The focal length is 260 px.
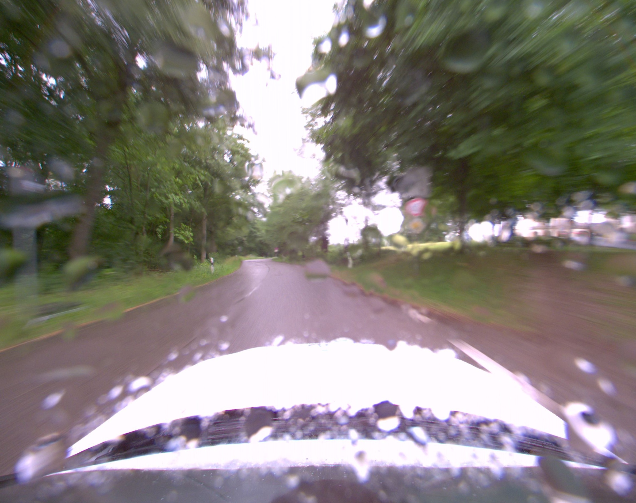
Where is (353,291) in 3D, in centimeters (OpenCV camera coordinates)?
(118, 128, 842)

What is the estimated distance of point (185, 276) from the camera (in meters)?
11.8

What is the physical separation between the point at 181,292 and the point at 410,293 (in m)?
7.64

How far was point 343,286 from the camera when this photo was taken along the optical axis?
9.61 meters

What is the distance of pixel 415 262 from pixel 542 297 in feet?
14.1

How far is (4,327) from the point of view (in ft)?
15.0

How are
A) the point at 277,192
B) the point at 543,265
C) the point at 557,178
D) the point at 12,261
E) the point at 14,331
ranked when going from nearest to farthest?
1. the point at 14,331
2. the point at 543,265
3. the point at 12,261
4. the point at 557,178
5. the point at 277,192

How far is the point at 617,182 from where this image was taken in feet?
59.6

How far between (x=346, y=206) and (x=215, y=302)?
58.4 ft

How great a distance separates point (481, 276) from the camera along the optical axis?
683 cm

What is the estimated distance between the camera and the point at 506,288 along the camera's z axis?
19.7ft

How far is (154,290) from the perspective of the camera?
8483mm

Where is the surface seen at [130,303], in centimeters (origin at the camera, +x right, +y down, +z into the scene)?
(-498, 135, 707)

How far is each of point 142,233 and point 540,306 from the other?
1839 cm

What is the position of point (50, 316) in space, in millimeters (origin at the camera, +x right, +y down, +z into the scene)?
(-5281, 1263, 5324)

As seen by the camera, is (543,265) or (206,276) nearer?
(543,265)

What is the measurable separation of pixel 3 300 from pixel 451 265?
1021 cm

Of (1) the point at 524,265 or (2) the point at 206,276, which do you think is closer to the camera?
(1) the point at 524,265

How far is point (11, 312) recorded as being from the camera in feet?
15.5

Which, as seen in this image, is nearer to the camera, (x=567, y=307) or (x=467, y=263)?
(x=567, y=307)

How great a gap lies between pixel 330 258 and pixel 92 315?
1946 centimetres

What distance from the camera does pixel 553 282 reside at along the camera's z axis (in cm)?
590

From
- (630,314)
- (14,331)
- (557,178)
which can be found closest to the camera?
(630,314)
